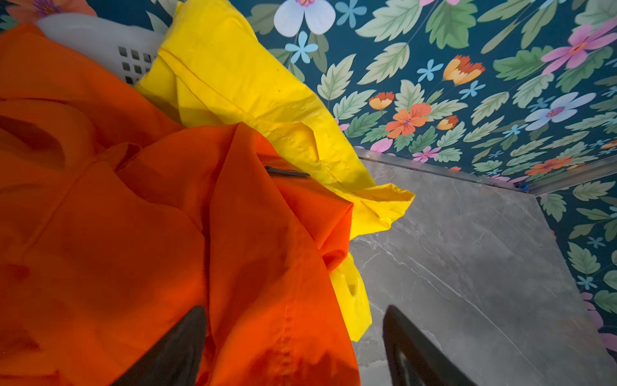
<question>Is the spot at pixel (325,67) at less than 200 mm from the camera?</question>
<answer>no</answer>
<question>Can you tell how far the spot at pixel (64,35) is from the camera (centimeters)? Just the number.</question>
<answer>20</answer>
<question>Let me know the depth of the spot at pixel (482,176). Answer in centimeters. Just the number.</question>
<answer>59</answer>
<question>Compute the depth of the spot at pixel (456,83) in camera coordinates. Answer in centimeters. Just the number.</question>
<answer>33</answer>
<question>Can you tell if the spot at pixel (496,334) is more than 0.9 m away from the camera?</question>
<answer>no</answer>
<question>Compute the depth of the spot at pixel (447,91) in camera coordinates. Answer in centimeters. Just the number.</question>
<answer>34</answer>
